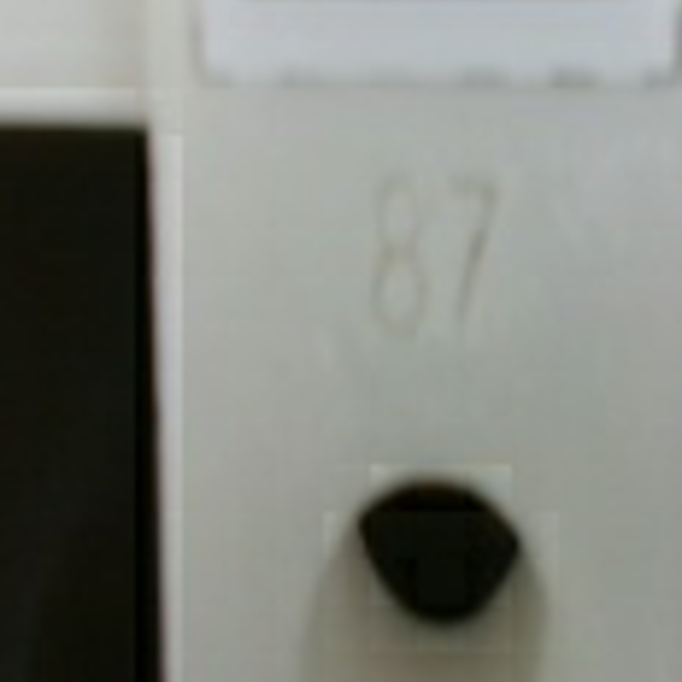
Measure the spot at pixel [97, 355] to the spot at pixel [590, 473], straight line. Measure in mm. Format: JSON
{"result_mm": 48}
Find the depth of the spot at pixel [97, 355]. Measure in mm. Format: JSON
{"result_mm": 83}
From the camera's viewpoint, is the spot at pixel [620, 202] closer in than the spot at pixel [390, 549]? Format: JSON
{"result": true}
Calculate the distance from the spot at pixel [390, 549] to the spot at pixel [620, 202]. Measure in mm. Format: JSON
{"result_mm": 36}
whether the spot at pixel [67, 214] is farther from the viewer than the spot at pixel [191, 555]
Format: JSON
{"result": true}
